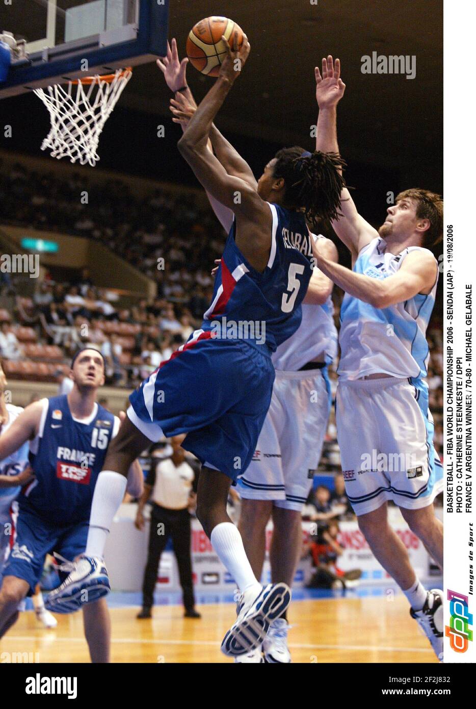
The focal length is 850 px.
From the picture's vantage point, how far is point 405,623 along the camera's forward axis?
10.2 meters

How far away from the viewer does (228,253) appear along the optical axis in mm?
4336

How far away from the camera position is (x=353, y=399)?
5.42 metres

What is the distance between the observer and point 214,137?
483 cm

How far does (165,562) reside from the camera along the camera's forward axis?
1198 cm

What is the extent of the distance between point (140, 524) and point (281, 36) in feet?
25.9

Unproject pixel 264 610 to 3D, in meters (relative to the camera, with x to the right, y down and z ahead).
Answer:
(0.11, 1.12, 3.73)

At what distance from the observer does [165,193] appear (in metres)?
21.2

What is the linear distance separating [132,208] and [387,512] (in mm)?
16185

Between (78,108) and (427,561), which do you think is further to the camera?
(427,561)

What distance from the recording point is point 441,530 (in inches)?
207

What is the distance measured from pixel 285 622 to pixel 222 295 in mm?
2127

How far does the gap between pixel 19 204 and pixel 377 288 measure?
1536 centimetres

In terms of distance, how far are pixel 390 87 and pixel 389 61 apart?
24.5 inches

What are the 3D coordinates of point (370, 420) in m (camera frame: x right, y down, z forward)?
(0.83, 0.41, 5.36)

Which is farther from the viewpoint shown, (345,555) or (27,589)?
(345,555)

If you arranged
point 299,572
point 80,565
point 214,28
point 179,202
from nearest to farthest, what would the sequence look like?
point 80,565
point 214,28
point 299,572
point 179,202

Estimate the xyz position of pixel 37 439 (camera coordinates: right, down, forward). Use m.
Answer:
(-1.30, 0.55, 5.53)

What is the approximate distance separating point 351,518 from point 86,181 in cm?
1079

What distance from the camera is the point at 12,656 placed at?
6582 millimetres

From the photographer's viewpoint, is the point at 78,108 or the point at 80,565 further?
the point at 78,108

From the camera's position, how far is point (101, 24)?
5207mm

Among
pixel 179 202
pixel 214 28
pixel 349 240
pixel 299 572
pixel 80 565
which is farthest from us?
pixel 179 202
